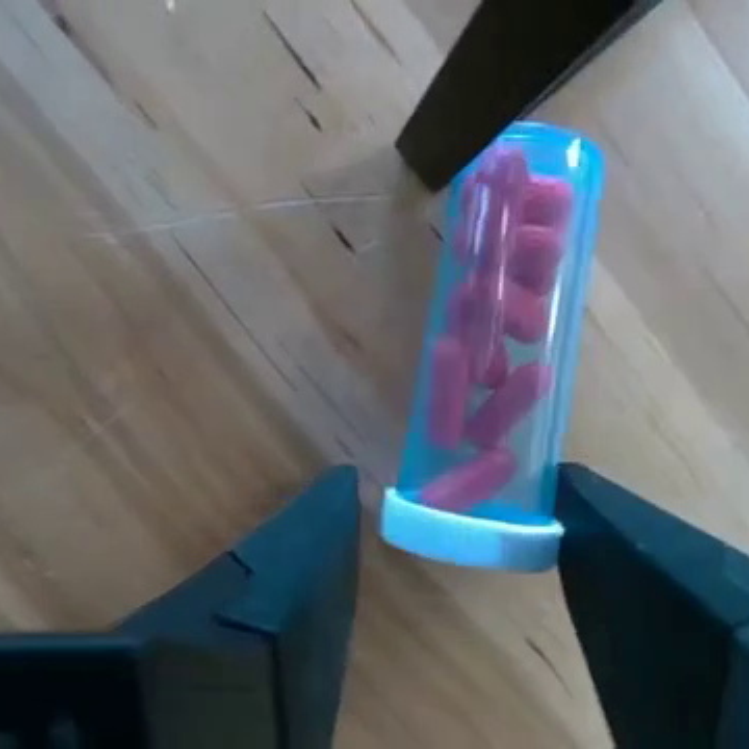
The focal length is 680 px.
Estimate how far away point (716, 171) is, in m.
0.121
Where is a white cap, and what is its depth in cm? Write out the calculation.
Location: (475, 541)
Edge pixels: (382, 517), (556, 551)
Span in the image = sqrt((556 - 382)^2 + (551 - 517)^2) = 177 px
True span: about 2.5 cm
Distance from the camera = focal length * true span / span in the image = 680 * 2.5 / 177 = 9.6 cm
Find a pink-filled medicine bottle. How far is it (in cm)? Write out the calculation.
Location: (469, 500)
Edge pixels: (465, 565), (539, 123)
Span in the image = sqrt((539 - 465)^2 + (565 - 123)^2) = 448 px
True span: about 6.3 cm
Distance from the camera = focal length * true span / span in the image = 680 * 6.3 / 448 = 9.6 cm
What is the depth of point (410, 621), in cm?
11.0
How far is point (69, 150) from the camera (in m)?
0.097
